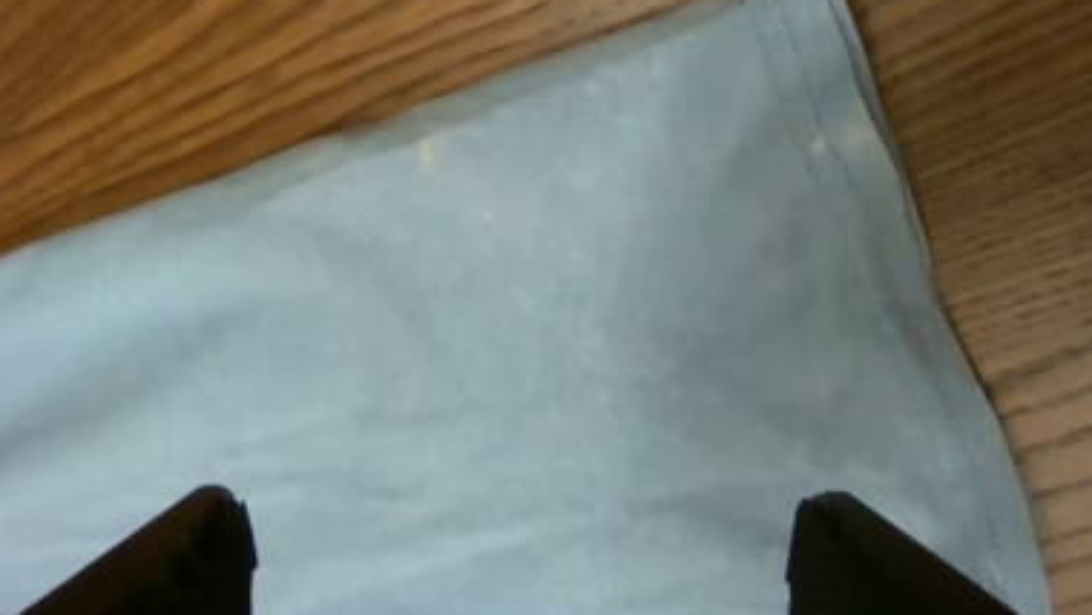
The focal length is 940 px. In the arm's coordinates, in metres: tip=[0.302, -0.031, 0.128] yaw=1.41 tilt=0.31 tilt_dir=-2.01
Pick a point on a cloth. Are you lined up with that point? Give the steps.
Cloth: at (535, 329)
Spot straight below the gripper: (689, 172)
Offset right in the image ≈ -0.038 m
Offset up in the image ≈ -0.049 m
Image right, in the arm's axes = (cos(yaw), sin(yaw)) = (cos(1.41), sin(1.41)) = (0.160, 0.987)
Image up, in the arm's axes = (-sin(yaw), cos(yaw)) = (-0.987, 0.160)
Move = offset right × image right + offset up × image up = -0.038 × (0.160, 0.987) + (-0.049) × (-0.987, 0.160) = (0.042, -0.045) m
Goal = tip + move = (0.302, -0.031) + (0.042, -0.045) = (0.344, -0.076) m
Distance to move = √(0.042² + (-0.045)²) = 0.062 m
Lined up (within 0.02 m)? 0.062 ≥ 0.02, so no
